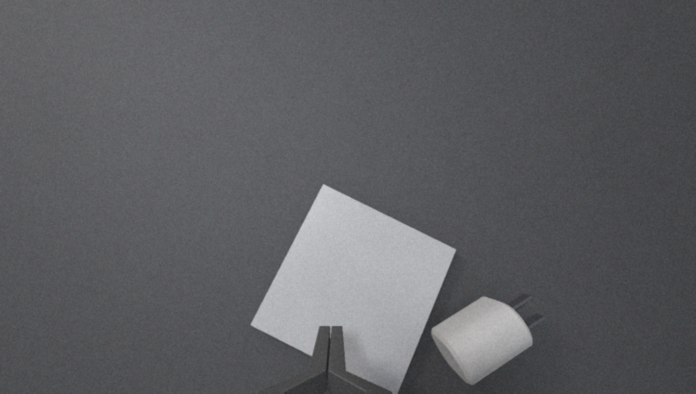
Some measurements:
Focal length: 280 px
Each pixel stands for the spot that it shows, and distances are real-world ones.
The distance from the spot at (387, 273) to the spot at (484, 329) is 5.8 centimeters.
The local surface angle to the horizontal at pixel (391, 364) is 0°.
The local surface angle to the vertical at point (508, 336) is 85°.
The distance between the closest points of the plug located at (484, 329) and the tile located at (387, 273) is 0.5 centimeters.
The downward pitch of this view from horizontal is 80°.
